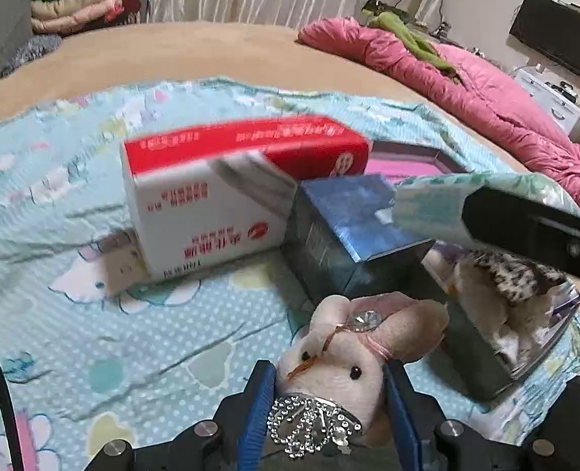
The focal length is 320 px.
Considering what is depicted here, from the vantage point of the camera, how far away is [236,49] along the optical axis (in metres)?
0.81

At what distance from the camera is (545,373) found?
188 millimetres

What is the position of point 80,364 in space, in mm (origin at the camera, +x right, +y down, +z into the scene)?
(-126, 67, 143)

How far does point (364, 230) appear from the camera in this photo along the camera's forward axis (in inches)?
7.34

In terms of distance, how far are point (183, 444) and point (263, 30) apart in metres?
1.60

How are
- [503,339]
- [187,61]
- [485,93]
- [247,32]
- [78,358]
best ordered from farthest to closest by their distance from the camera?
[247,32]
[485,93]
[187,61]
[503,339]
[78,358]

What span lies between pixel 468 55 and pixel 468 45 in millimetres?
1701

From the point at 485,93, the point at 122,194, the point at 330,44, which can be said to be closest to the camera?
the point at 122,194

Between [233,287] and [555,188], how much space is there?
0.19 m

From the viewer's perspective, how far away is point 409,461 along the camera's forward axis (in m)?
0.06

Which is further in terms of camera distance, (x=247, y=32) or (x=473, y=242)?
(x=247, y=32)

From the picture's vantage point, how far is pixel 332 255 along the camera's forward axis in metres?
0.19

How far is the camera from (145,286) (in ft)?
0.65

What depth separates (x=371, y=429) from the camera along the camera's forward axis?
0.299 ft

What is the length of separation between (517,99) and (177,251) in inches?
45.91

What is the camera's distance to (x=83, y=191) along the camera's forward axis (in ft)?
0.85

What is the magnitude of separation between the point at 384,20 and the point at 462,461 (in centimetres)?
127.3

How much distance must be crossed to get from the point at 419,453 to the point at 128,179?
19.1 cm

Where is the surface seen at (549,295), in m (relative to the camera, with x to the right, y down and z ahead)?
(0.195, 0.037, 0.176)

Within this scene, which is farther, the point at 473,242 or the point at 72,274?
the point at 72,274

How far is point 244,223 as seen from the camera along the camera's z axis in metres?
0.21

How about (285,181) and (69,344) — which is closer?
(69,344)

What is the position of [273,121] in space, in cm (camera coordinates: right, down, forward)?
(-1.5, -8.9, 23.3)
